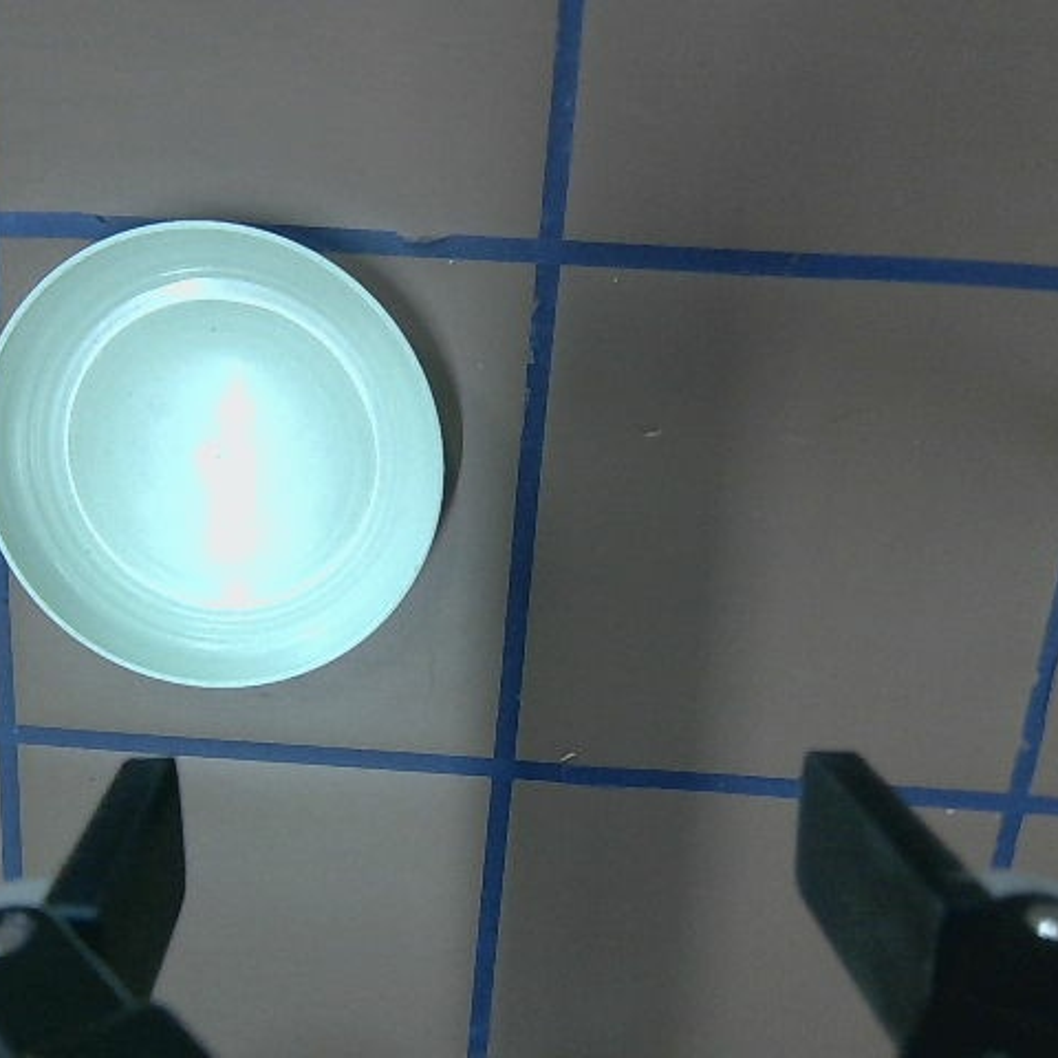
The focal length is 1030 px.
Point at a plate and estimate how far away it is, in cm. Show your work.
Pixel: (208, 428)
Edges: (209, 223), (209, 686)
Size in the image = 686 - 223 = 463 px
Real size: about 19.5 cm
Distance from the camera = focal length * real size / size in the image = 1030 * 19.5 / 463 = 43.4 cm
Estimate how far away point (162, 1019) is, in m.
0.079
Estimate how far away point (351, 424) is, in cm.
43.9
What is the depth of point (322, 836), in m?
0.500
